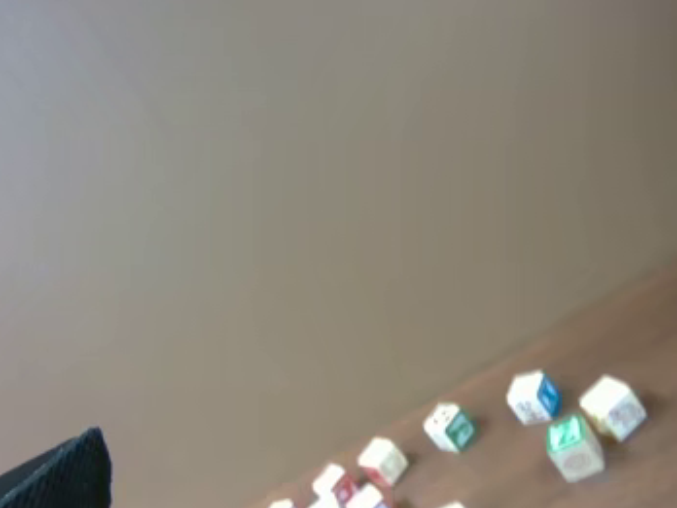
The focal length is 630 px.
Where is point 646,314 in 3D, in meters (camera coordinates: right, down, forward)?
(0.286, 0.056, 0.556)

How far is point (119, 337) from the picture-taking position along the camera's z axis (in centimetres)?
73.0

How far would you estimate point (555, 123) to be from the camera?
58.4cm

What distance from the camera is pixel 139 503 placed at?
0.805m

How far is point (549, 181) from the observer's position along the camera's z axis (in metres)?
0.604

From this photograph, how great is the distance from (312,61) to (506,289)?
300mm

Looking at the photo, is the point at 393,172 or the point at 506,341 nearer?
the point at 393,172

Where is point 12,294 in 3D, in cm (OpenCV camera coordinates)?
(-34.9, 4.4, 73.0)

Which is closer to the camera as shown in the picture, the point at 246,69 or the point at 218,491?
the point at 246,69

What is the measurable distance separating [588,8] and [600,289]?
0.913 ft

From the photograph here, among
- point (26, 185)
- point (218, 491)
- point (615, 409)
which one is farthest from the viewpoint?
point (218, 491)

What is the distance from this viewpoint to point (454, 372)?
68.8cm

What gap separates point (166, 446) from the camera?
30.40 inches

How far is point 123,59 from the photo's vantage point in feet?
2.049

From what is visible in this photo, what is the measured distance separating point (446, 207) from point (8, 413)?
1.852ft

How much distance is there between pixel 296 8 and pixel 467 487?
1.483ft

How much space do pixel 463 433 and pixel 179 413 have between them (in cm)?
34.2

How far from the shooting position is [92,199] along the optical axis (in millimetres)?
679

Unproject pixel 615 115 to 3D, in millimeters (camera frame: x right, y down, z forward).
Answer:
(266, -132, 573)

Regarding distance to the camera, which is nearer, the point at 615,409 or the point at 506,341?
the point at 615,409

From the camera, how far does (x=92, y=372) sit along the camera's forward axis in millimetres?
752

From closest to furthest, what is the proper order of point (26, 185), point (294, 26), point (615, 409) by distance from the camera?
point (615, 409)
point (294, 26)
point (26, 185)

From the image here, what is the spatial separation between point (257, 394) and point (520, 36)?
0.472 m
